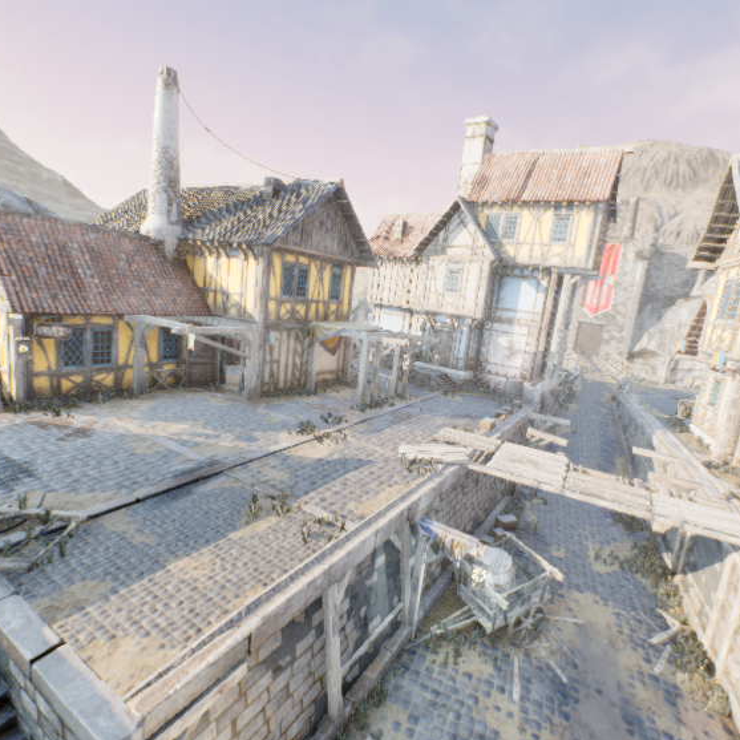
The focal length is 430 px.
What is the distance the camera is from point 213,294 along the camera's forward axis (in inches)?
696

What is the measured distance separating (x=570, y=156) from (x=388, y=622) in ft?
74.0

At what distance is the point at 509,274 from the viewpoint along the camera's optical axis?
22.2 meters

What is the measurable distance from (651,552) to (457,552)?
1016 centimetres

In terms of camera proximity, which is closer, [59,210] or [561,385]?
[561,385]

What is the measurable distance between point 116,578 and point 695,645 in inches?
527

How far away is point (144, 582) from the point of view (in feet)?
21.7

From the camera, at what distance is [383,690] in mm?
8691

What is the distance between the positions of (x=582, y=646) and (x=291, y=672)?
7653mm

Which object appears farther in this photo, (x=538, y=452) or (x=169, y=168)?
(x=169, y=168)

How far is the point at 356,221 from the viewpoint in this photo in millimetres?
18699

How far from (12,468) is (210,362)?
855 centimetres

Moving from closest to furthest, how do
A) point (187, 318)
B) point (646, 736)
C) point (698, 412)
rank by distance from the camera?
point (646, 736) < point (187, 318) < point (698, 412)

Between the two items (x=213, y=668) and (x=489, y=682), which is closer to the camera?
(x=213, y=668)

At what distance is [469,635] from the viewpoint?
10347mm

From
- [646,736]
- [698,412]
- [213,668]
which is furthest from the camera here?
[698,412]

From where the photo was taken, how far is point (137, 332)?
15459 millimetres

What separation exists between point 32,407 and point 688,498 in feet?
63.3

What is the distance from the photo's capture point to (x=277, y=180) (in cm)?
1783

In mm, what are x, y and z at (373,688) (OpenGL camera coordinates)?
(96, -6575, -8738)

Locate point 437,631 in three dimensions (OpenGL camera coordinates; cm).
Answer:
(162, -619, -996)

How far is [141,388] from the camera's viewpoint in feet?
52.3

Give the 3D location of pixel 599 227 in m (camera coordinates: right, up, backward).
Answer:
(10.79, 6.65, -19.48)
